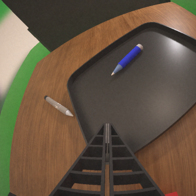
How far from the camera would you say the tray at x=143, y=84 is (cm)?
Approx. 17.5 centimetres.
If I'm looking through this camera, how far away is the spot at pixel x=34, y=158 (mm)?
Approx. 232 millimetres.
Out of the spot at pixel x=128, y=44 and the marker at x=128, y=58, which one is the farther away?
The spot at pixel x=128, y=44.
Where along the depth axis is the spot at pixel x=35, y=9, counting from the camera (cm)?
Approx. 43.7 centimetres.
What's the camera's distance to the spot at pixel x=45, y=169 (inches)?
Approx. 7.9 inches.
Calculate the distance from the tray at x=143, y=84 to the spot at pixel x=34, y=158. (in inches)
Approx. 11.9 inches.
